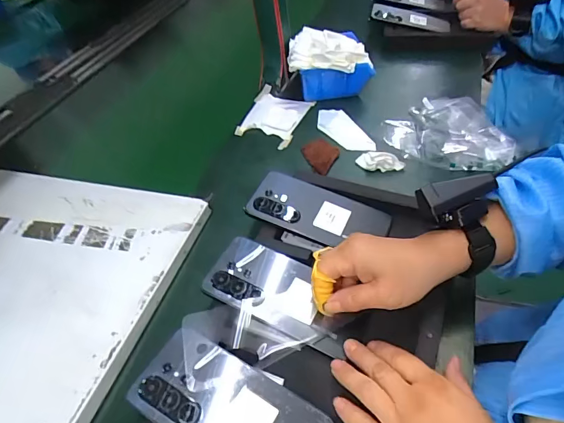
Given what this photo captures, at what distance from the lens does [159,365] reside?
0.36m

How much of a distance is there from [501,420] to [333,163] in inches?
15.05

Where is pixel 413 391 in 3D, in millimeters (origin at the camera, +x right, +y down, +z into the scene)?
(101, 138, 290)

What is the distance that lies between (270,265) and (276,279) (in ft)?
0.06

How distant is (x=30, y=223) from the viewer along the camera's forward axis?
1.799 ft

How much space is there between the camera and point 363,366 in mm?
343

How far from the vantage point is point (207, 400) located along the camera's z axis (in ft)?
1.12

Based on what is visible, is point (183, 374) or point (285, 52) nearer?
point (183, 374)

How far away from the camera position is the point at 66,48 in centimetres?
146.2

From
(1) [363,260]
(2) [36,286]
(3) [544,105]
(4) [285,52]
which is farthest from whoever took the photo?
(3) [544,105]

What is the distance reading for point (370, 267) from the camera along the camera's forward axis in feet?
1.11

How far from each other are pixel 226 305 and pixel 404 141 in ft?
1.24

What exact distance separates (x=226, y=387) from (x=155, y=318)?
130mm

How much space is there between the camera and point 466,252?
0.34 metres

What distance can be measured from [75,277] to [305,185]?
0.29 m

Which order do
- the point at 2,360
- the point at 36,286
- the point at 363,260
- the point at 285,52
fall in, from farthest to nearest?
the point at 285,52
the point at 36,286
the point at 2,360
the point at 363,260

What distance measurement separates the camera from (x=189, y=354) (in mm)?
366

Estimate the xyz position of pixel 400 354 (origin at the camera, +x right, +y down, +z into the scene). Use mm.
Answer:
(104, 125, 332)

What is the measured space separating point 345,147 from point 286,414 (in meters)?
0.40

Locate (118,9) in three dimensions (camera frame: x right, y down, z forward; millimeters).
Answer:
(-567, -706, 1421)

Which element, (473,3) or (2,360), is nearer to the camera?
(2,360)

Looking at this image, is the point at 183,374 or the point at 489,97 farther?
the point at 489,97

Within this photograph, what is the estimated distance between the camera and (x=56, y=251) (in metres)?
0.51
